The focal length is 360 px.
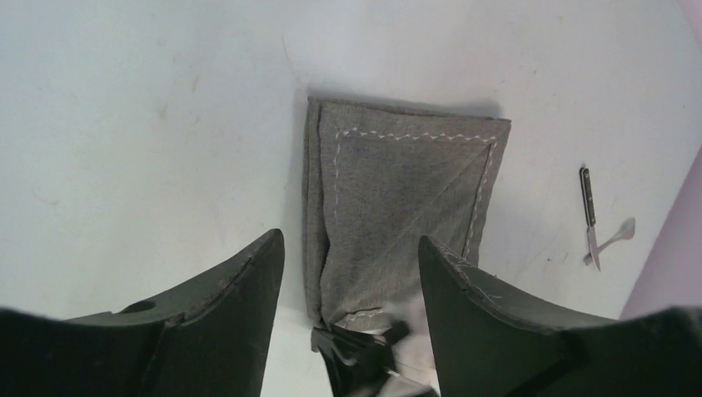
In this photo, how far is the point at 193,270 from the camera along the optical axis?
296 millimetres

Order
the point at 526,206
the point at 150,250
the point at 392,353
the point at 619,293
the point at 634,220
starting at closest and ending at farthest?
the point at 392,353 < the point at 150,250 < the point at 526,206 < the point at 634,220 < the point at 619,293

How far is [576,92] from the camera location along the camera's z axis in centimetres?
48.5

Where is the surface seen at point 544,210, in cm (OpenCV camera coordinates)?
(28.3, 1.7, 51.9)

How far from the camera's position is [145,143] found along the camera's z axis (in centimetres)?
25.6

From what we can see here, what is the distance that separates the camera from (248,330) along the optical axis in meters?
0.10

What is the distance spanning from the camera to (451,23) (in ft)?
1.17

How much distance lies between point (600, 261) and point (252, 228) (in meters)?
0.64

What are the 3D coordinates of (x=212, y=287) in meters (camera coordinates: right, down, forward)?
(-0.034, 0.022, 0.088)

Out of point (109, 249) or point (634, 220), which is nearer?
point (109, 249)

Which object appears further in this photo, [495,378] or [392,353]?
[392,353]

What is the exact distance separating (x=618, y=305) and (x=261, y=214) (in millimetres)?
797

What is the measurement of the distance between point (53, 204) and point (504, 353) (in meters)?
0.29

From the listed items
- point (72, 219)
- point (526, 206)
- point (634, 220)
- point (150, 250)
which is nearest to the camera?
point (72, 219)

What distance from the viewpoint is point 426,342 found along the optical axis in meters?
0.19

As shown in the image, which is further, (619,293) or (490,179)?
(619,293)

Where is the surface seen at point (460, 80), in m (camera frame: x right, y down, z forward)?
(0.118, -0.127, 0.381)

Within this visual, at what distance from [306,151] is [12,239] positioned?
0.696 ft

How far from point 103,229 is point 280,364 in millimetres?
210

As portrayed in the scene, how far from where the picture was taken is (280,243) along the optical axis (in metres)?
0.15

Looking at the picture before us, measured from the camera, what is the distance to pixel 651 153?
0.64 m

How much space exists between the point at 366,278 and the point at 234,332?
0.980 ft

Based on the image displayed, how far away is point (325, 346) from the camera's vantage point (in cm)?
31.8
